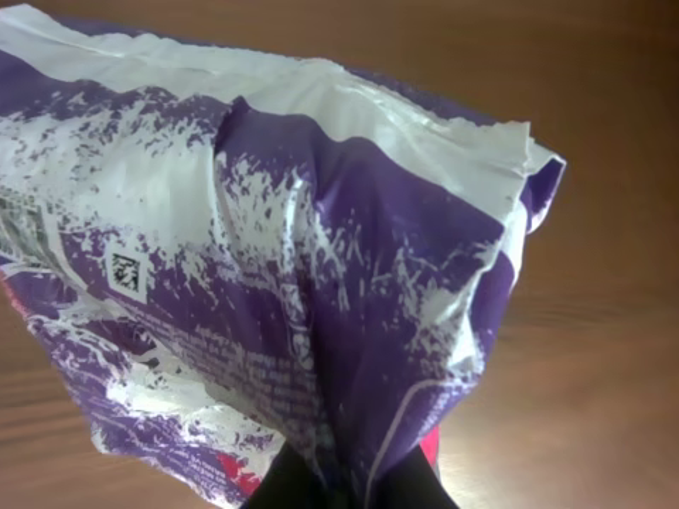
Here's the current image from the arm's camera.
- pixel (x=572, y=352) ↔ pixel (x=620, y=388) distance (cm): 7
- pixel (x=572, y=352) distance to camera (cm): 39
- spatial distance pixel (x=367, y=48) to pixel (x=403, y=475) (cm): 33
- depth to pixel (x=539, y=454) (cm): 37
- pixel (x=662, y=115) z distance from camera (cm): 46
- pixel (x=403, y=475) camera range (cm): 6
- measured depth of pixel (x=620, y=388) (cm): 41
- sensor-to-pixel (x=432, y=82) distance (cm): 36
